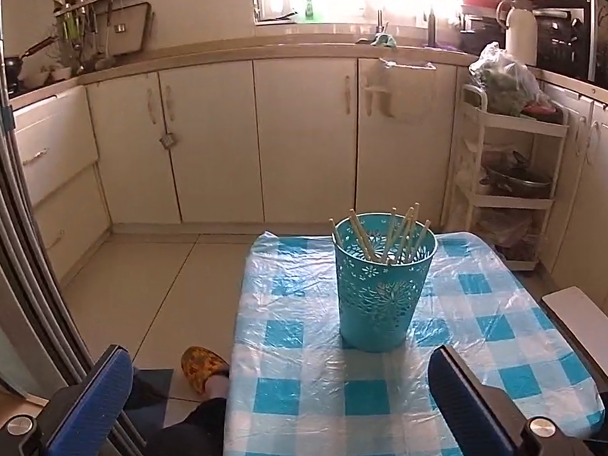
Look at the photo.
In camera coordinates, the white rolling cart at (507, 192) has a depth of 1062 mm.
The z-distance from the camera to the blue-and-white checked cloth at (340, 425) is 388 mm.
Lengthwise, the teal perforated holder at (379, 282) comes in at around 191 mm.
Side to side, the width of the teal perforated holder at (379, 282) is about 114 mm.
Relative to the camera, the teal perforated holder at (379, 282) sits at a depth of 412 mm.
